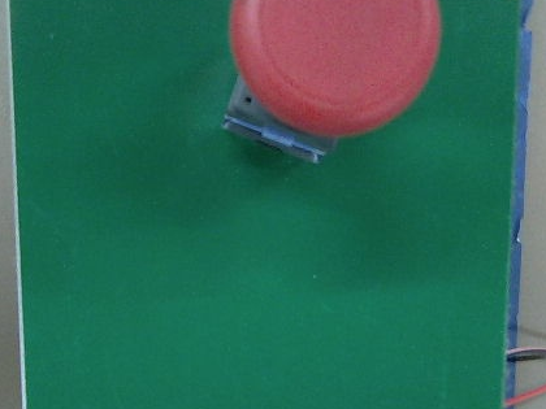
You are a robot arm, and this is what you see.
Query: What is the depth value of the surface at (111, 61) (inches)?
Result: 6.8
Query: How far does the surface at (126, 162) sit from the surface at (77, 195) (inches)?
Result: 0.7
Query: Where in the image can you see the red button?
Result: (334, 27)
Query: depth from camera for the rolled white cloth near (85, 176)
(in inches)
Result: can't see any rolled white cloth
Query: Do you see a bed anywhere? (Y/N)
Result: N
